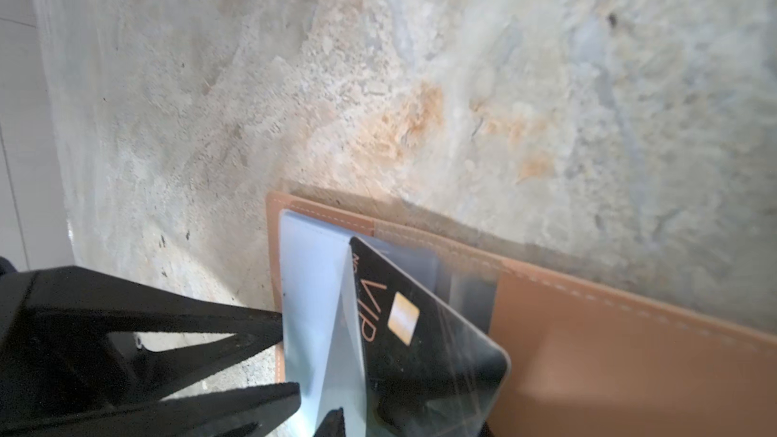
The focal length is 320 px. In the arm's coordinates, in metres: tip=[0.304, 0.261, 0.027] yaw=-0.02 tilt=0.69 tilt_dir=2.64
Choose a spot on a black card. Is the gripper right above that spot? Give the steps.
Black card: pixel (429, 372)
Going straight down, the gripper lands at: (404, 423)
Gap right in the picture ≈ 0.011 m
Gap up in the picture ≈ 0.021 m
Picture right, in the arm's axes = (cos(yaw), sin(yaw)) = (cos(-0.02), sin(-0.02)) = (1.000, -0.020)
Picture up, in the arm's axes = (-sin(yaw), cos(yaw)) = (0.020, 1.000)
Move = gap right × picture right + gap up × picture up = 0.011 × (1.000, -0.020) + 0.021 × (0.020, 1.000) = (0.011, 0.021) m
Goal = tip + move = (0.304, 0.261) + (0.011, 0.021) = (0.315, 0.282) m
Distance to move = √(0.011² + 0.021²) = 0.024 m
Lined up (within 0.02 m)? 0.024 ≥ 0.02, so no
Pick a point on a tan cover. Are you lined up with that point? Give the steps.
Tan cover: pixel (653, 383)
Going straight down, the gripper lands at: (404, 423)
Gap right in the picture ≈ 0.057 m
Gap up in the picture ≈ 0.025 m
Picture right, in the arm's axes = (cos(yaw), sin(yaw)) = (cos(-0.02), sin(-0.02)) = (1.000, -0.020)
Picture up, in the arm's axes = (-sin(yaw), cos(yaw)) = (0.020, 1.000)
Move = gap right × picture right + gap up × picture up = 0.057 × (1.000, -0.020) + 0.025 × (0.020, 1.000) = (0.058, 0.024) m
Goal = tip + move = (0.304, 0.261) + (0.058, 0.024) = (0.362, 0.285) m
Distance to move = √(0.058² + 0.024²) = 0.063 m
Lined up (within 0.02 m)? 0.063 ≥ 0.02, so no
